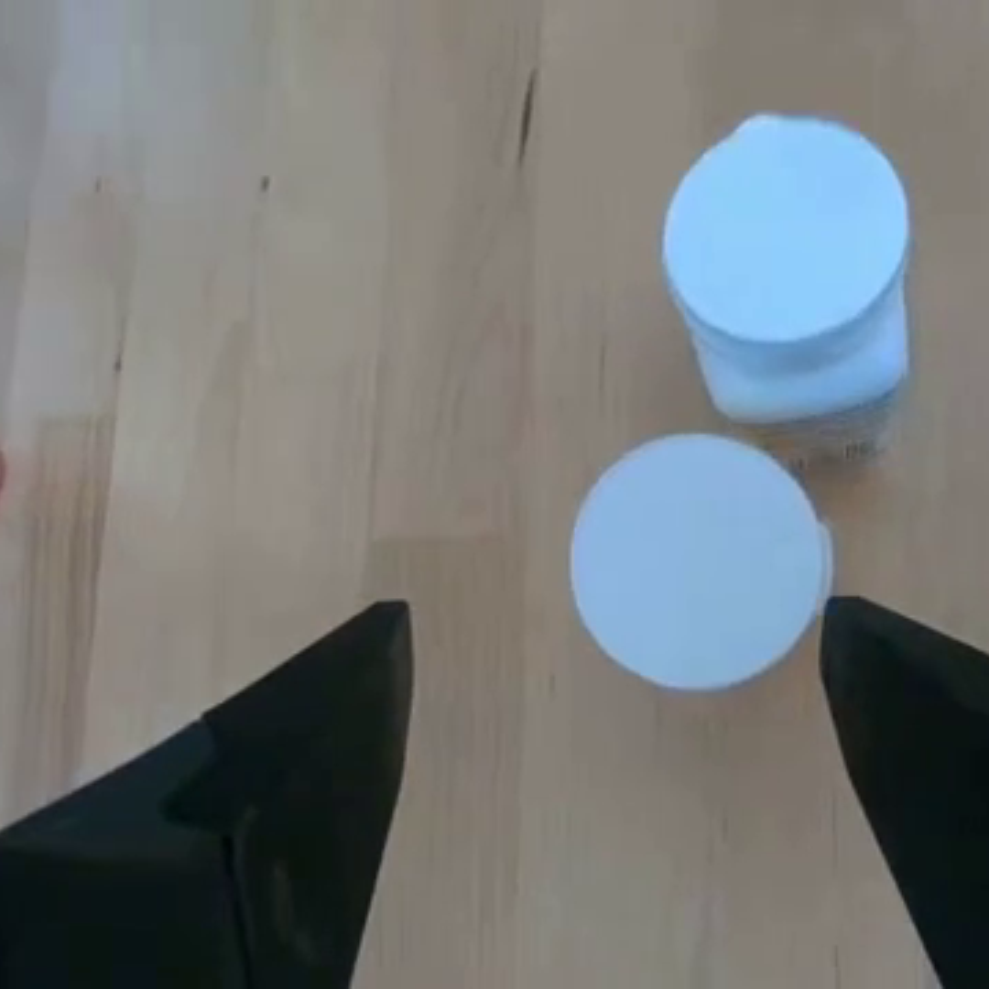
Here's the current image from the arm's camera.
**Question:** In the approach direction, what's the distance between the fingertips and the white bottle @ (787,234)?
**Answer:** 5.1 centimetres

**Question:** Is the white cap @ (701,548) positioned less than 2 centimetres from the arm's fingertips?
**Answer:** no

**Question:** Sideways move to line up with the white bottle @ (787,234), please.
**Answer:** 2.7 centimetres right

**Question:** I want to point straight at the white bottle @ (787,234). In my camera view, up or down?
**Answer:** up

